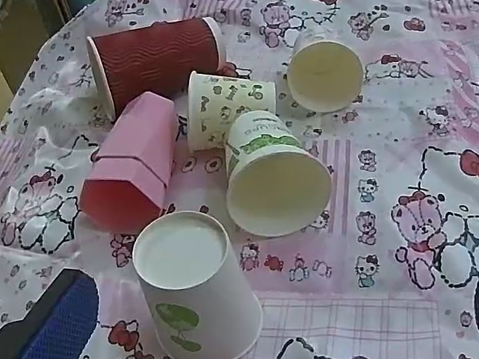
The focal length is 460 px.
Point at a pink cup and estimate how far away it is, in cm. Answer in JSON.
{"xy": [123, 189], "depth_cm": 31.8}
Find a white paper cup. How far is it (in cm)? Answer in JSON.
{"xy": [206, 310], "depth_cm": 22.4}
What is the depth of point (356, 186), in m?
0.36
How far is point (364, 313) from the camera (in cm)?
27.3
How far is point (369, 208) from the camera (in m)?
0.34
